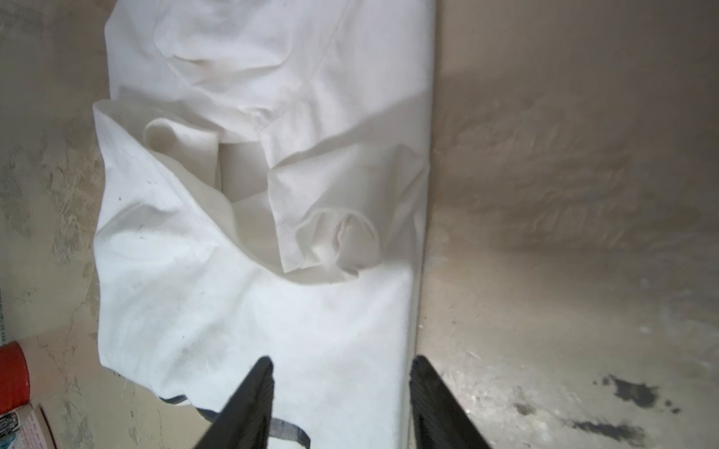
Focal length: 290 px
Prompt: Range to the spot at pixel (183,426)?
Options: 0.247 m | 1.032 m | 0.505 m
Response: 0.247 m

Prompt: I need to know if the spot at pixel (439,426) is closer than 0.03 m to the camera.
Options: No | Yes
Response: No

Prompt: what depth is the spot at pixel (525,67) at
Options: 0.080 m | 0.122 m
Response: 0.122 m

